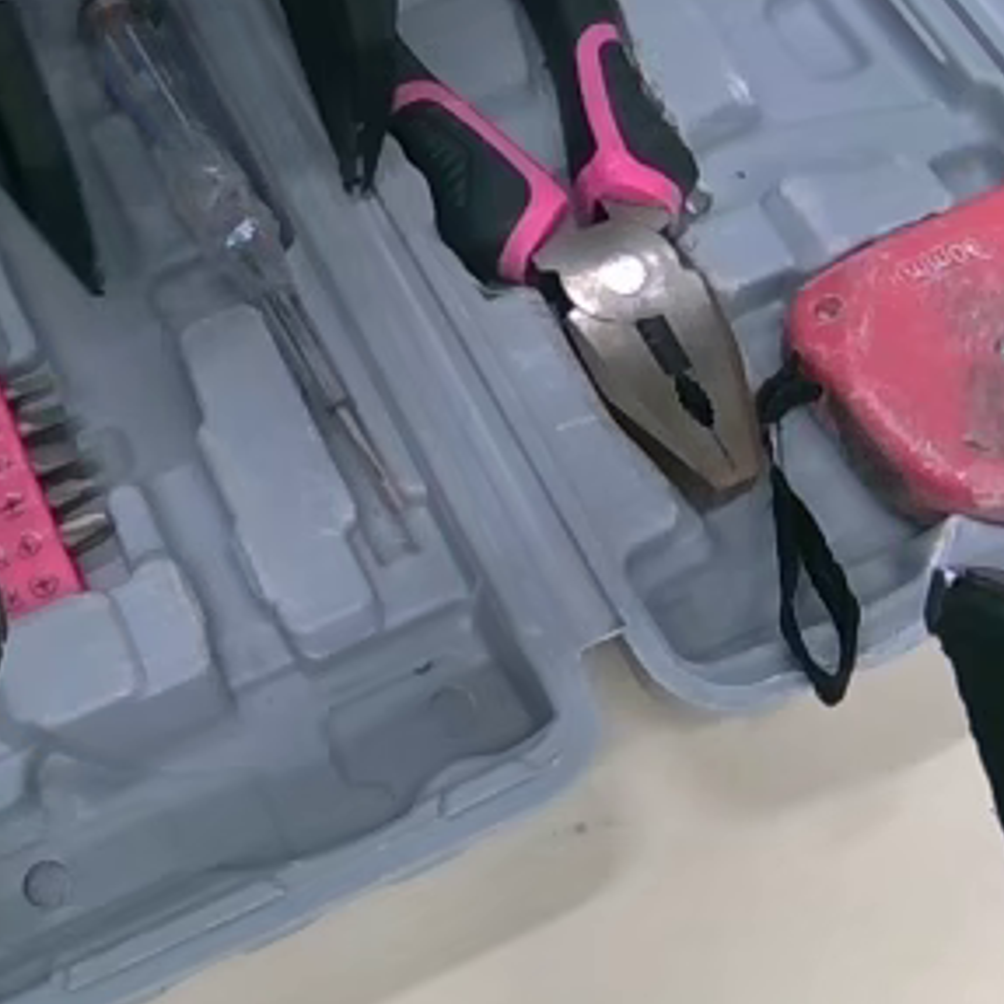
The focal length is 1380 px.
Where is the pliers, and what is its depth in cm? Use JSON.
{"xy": [589, 239], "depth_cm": 24.8}
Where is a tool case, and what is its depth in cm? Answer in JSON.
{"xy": [302, 694], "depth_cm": 23.0}
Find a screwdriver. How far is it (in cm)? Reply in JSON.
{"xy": [225, 215], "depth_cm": 26.4}
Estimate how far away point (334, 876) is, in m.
0.21
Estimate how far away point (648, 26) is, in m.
0.27
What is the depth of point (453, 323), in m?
0.25
